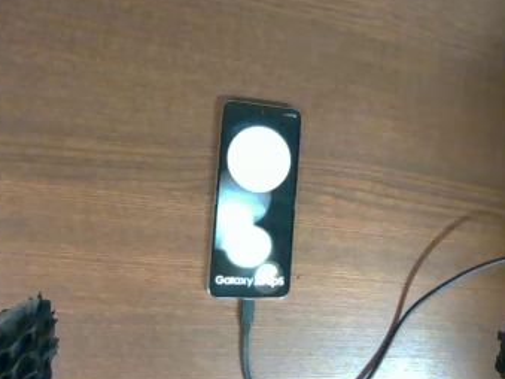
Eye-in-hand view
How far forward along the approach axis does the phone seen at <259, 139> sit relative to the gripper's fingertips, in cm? 31.6
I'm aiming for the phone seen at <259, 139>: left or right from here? left
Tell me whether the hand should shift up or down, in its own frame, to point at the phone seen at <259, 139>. down
